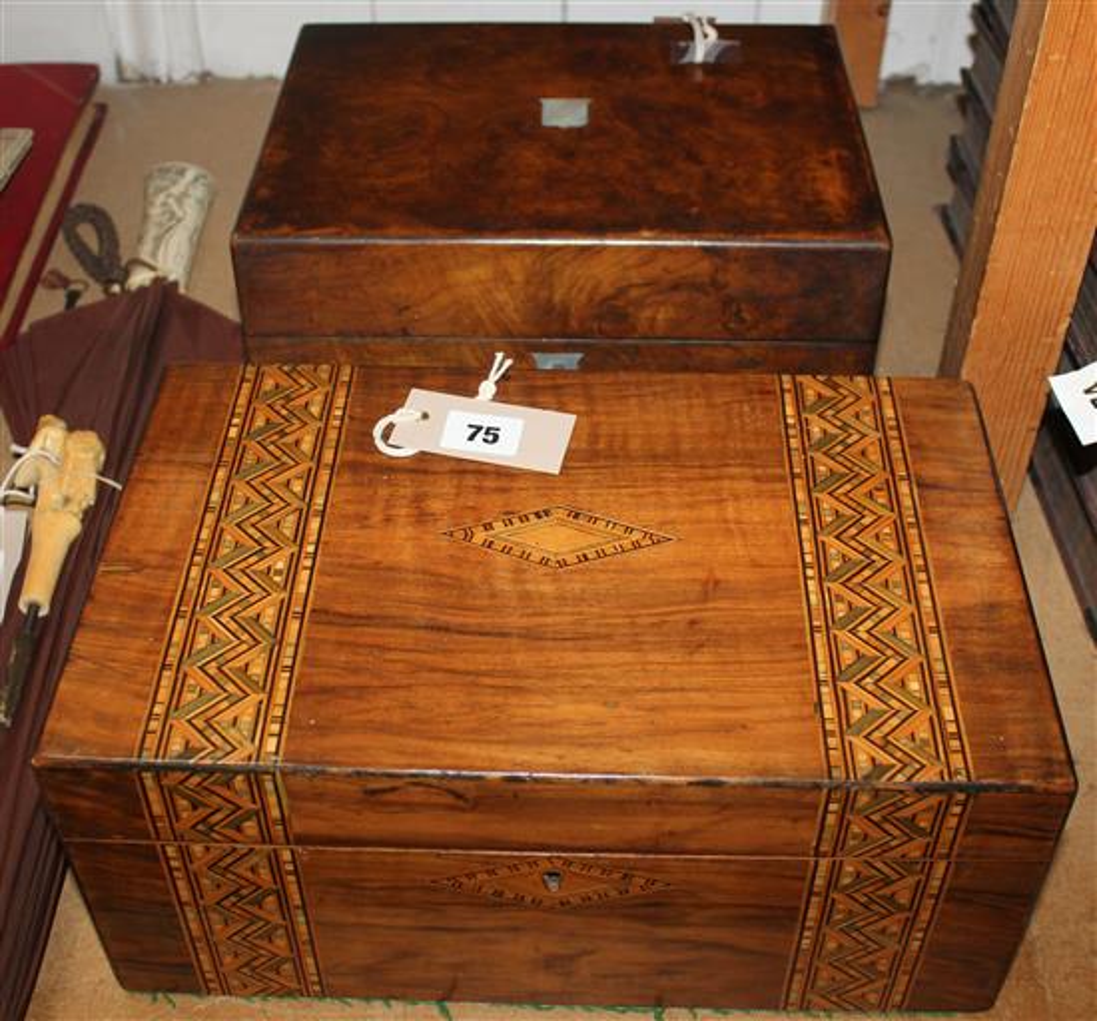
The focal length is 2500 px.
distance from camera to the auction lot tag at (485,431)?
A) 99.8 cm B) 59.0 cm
A) 99.8 cm
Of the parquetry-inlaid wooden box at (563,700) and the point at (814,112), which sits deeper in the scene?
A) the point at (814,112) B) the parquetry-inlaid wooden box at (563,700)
A) the point at (814,112)
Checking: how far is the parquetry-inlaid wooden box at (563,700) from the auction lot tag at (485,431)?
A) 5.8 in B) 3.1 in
A) 5.8 in
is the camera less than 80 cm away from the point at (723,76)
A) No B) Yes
A) No
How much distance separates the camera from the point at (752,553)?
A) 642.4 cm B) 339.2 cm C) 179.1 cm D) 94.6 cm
D) 94.6 cm
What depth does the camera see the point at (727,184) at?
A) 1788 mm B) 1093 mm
B) 1093 mm
